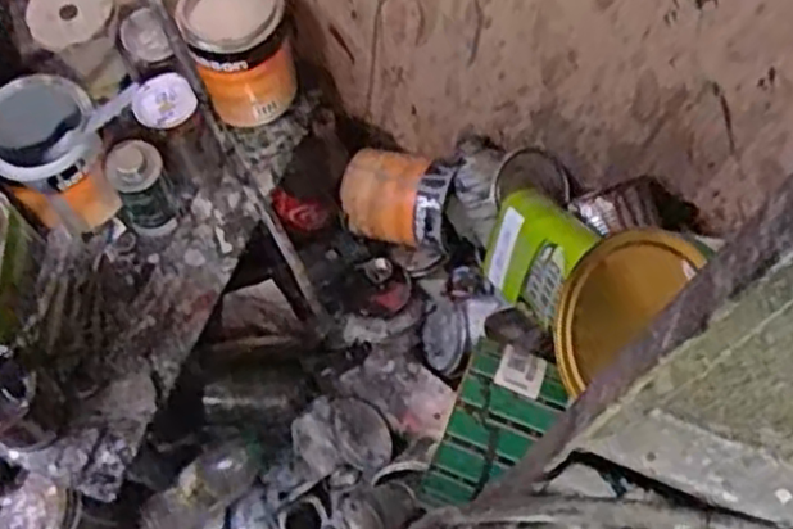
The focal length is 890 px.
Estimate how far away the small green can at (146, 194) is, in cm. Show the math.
Endpoints: (120, 141), (166, 234)
True span ≈ 10.4 cm
Apparent span = √((166 - 120)² + (234 - 141)²) = 104 px
Depth = focal length · true span / apparent span = 890 · 10.4 / 104 = 89.0 cm
